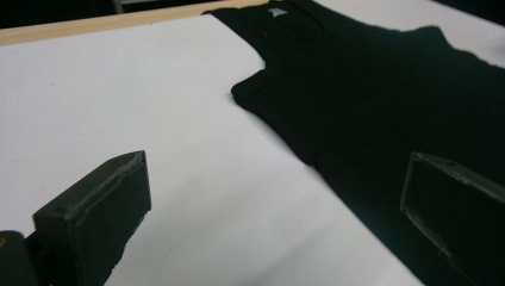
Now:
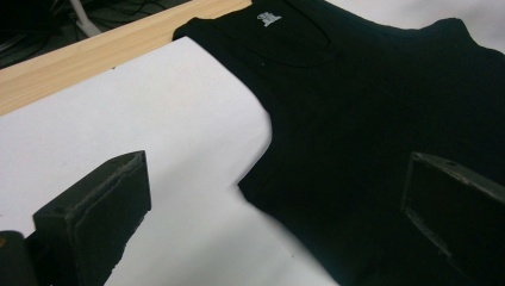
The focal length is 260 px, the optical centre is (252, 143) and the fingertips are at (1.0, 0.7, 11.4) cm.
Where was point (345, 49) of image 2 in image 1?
[336, 35]
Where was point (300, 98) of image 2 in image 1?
[293, 55]
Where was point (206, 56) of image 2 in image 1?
[223, 26]
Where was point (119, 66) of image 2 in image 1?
[155, 23]
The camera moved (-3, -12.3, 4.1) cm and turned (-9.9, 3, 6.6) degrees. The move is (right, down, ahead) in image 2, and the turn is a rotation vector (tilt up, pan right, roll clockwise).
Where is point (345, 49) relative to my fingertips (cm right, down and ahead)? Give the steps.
Match in image 1: (336, 35)
Lens distortion: small
Corrected for the turn = (336, 35) rotated by (9.9, -3, -6.6) degrees = (312, -29)
Parallax in y = -29 - 49 = -78 px
Pixels from centre = -29 - 143 = -172 px
Depth = (focal length * move down - pixels from centre * move ahead) / parallax = (260 * (-12.3) - (-172) * 4.1) / (-78) = (-3198 - (-705.2)) / (-78) = -2492.8 / (-78) = 32.0 cm
Right of the camera ~ 11.6 cm
Down from the camera ~ -11.7 cm
Offset = (right, down, depth) - fingertips = (11.6, -11.7, 32.0) - (1.0, 0.7, 11.4) = (10.6, -12.4, 20.6) cm
Between the fingers? no
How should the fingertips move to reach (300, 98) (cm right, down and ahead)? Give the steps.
Match in image 1: (293, 55)
Lens distortion: small
Corrected for the turn = (293, 55) rotated by (9.9, -3, -6.6) degrees = (268, -2)
Parallax in y = -2 - 98 = -100 px
Pixels from centre = -2 - 143 = -145 px
Depth = (focal length * move down - pixels from centre * move ahead) / parallax = (260 * (-12.3) - (-145) * 4.1) / (-100) = (-3198 - (-594.5)) / (-100) = -2603.5 / (-100) = 26.0 cm
Right of the camera = (x - centre x) * depth / focal length = (300 - 252) * 26.0 / 260 = 4.8 cm
Down from the camera = (y - centre y) * depth / focal length = (98 - 143) * 26.0 / 260 = -4.5 cm
Offset = (right, down, depth) - fingertips = (4.8, -4.5, 26.0) - (1.0, 0.7, 11.4) = (3.8, -5.2, 14.6) cm
Between the fingers? no
